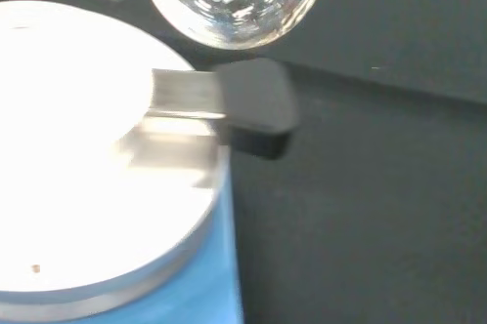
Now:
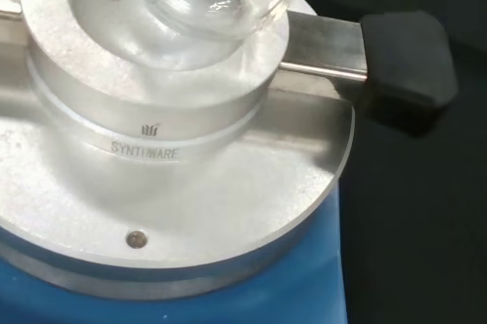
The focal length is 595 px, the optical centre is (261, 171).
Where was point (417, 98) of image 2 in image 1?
[264, 126]
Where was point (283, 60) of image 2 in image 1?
[149, 108]
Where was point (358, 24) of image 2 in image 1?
[214, 73]
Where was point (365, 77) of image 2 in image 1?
[222, 115]
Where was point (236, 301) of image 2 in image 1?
[140, 314]
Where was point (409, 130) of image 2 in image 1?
[266, 153]
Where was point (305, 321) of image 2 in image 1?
out of view
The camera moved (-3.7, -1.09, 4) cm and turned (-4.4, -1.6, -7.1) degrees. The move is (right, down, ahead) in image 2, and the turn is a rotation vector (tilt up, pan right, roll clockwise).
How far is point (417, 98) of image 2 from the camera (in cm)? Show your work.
In image 1: (264, 126)
Lens distortion: small
With the camera's turn undone = (264, 126) rotated by (4.4, 1.6, 7.1) degrees = (289, 82)
Parallax in x = 289 - 417 = -128 px
Pixels from centre = 289 - 261 = 28 px
Depth = (focal length * move right - pixels from centre * move ahead) / parallax = (595 * (-3.7) - 28 * 4) / (-128) = (-2201.5 - 112) / (-128) = -2313.5 / (-128) = 18.1 cm
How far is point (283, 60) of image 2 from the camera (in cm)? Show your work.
In image 1: (149, 108)
Lens distortion: small
With the camera's turn undone = (149, 108) rotated by (4.4, 1.6, 7.1) degrees = (176, 49)
Parallax in x = 176 - 283 = -107 px
Pixels from centre = 176 - 261 = -85 px
Depth = (focal length * move right - pixels from centre * move ahead) / parallax = (595 * (-3.7) - (-85) * 4) / (-107) = (-2201.5 - (-340)) / (-107) = -1861.5 / (-107) = 17.4 cm
